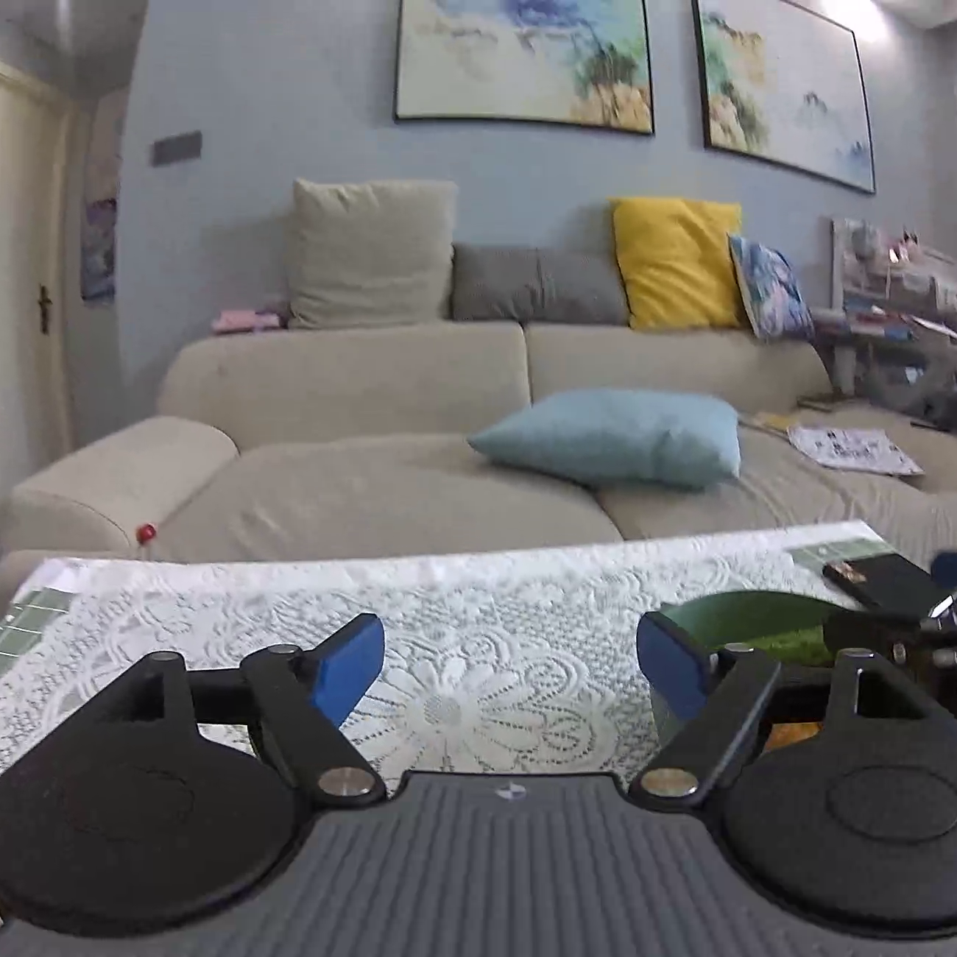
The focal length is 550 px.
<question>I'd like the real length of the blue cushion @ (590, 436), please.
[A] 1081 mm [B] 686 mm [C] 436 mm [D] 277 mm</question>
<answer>[C]</answer>
